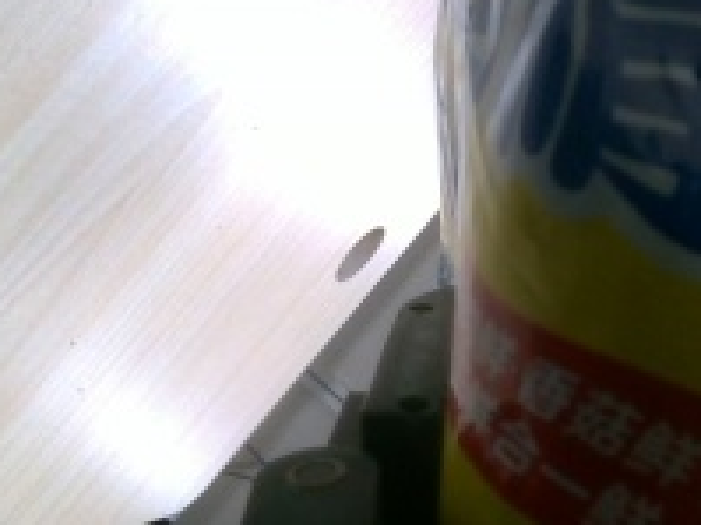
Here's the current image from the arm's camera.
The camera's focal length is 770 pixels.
farther object (point (336,82) | point (586,262)):
point (336,82)
farther-by point (100,283) vs point (523,301) (cm):
28.1
point (417,167) camera range (cm):
54.6
point (36,142)/point (325,480) farther from lens:
point (36,142)
